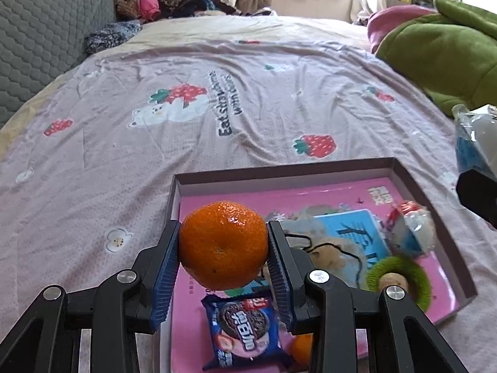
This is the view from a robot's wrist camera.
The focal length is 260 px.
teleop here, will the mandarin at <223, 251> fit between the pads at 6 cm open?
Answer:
Yes
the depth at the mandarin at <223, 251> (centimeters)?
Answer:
Its depth is about 9.4 cm.
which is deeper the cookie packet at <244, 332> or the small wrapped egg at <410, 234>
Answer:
The small wrapped egg is further.
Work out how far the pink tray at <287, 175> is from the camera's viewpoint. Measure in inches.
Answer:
Looks like 12.2 in.
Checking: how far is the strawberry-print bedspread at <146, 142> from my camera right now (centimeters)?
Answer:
39.4 cm.
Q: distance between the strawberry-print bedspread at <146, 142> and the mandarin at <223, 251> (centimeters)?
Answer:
I'd say 33.0 cm.
